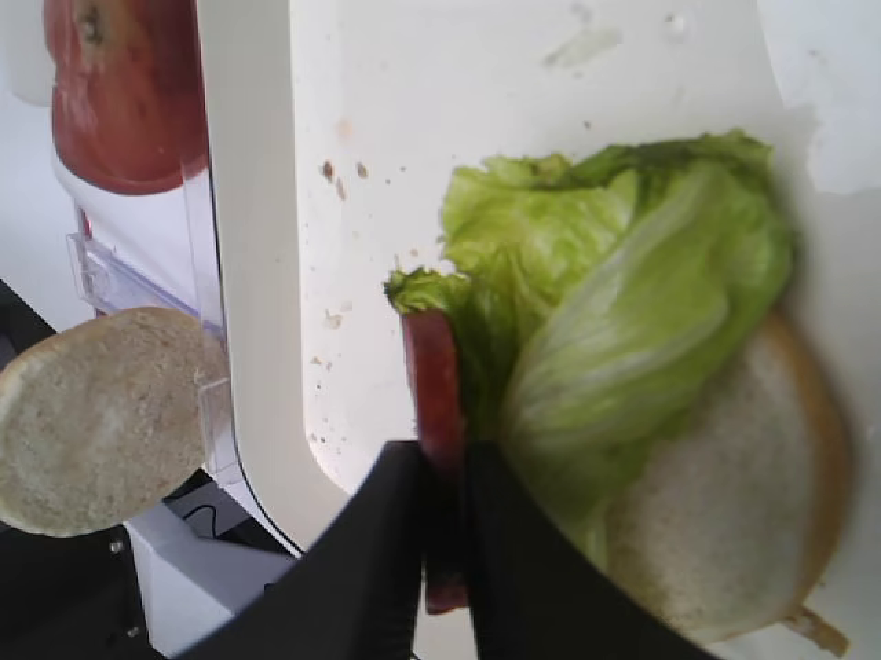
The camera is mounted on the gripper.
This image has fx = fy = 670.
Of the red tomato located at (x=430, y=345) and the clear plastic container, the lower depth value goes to the red tomato.
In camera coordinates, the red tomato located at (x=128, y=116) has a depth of 18.4 cm.
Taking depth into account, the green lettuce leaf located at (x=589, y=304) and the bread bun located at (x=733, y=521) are 5.3 cm apart.
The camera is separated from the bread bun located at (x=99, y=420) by 24.3 cm.
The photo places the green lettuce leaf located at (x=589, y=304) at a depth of 10.9 cm.
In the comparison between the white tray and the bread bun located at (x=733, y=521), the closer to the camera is the bread bun.
